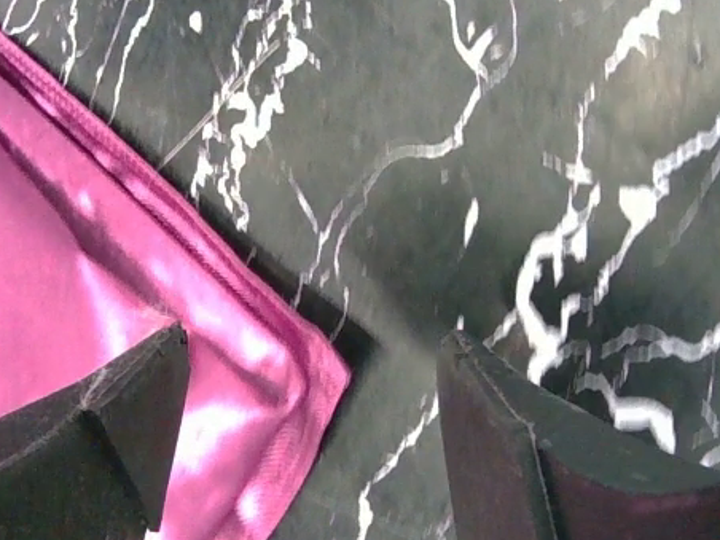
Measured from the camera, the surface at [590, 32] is 15.3 cm away.
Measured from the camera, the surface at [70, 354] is 25.1 cm away.
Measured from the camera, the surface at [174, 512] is 22.6 cm away.
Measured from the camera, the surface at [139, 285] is 23.1 cm away.
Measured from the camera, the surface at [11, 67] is 24.3 cm away.
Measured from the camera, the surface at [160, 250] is 22.3 cm away.
